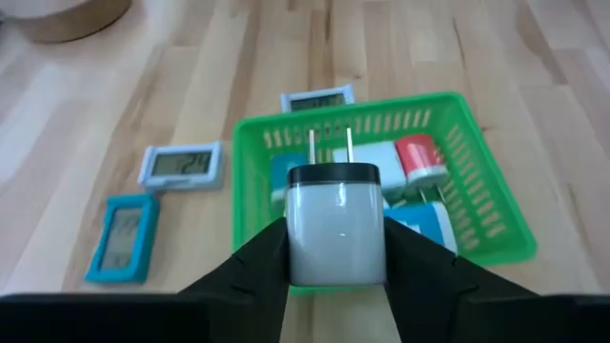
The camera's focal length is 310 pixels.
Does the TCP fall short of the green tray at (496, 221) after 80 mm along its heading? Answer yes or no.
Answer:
No
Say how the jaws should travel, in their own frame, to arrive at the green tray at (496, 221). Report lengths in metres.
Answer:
Right: 0.092 m, down: 0.025 m, forward: 0.052 m
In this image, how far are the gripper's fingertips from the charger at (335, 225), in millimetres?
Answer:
25 mm
